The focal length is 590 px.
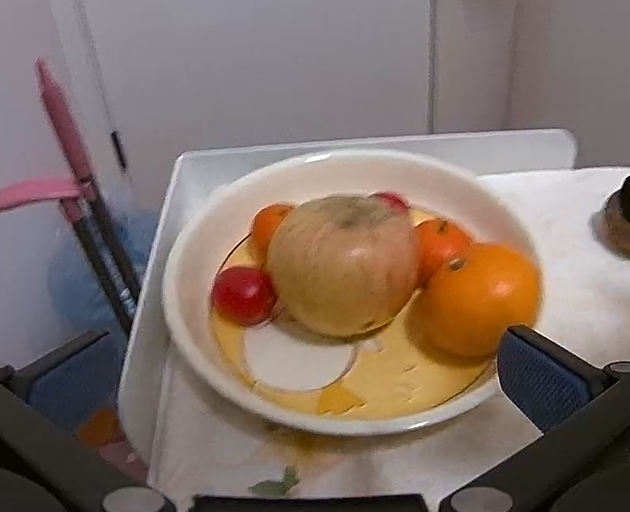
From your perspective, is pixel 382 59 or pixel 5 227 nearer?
pixel 5 227

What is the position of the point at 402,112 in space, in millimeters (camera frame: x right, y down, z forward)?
(203, -329, 1324)

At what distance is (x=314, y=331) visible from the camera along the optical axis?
286mm

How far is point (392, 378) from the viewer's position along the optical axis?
27.9cm

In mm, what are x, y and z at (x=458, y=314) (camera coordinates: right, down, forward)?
(65, 27, 262)

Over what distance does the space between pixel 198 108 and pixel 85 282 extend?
0.566 meters

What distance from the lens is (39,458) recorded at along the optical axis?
0.070 meters

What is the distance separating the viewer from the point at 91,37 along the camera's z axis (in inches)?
45.38

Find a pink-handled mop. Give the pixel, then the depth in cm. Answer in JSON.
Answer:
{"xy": [62, 123], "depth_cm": 45.0}

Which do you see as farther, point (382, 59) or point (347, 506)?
point (382, 59)

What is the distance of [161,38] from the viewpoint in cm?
116.7

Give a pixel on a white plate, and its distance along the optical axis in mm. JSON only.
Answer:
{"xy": [181, 284], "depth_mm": 297}

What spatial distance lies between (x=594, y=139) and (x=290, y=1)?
0.660m

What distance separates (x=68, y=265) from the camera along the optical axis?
91.5 cm

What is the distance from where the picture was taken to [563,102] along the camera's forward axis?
0.996 meters

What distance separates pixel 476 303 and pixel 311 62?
3.490ft

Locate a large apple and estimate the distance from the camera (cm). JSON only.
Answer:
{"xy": [339, 264], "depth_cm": 26.2}

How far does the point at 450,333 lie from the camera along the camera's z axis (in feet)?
0.872

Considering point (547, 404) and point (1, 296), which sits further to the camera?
point (1, 296)

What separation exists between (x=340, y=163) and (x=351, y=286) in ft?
0.419
